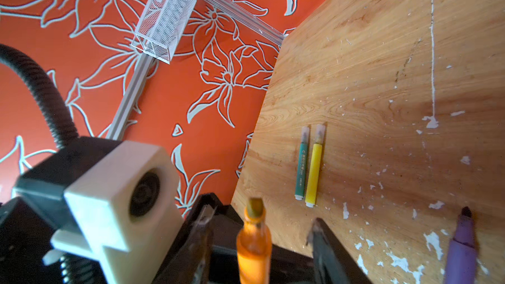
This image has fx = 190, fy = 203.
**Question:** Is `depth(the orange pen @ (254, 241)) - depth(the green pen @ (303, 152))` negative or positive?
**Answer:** Negative.

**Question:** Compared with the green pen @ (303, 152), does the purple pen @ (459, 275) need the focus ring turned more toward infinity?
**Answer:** No.

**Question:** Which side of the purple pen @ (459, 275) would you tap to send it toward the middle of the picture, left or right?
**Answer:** Right.

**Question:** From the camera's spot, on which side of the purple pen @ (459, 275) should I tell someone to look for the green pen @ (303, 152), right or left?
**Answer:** Left.

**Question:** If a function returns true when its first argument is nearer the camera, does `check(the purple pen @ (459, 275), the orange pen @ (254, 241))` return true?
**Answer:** No.

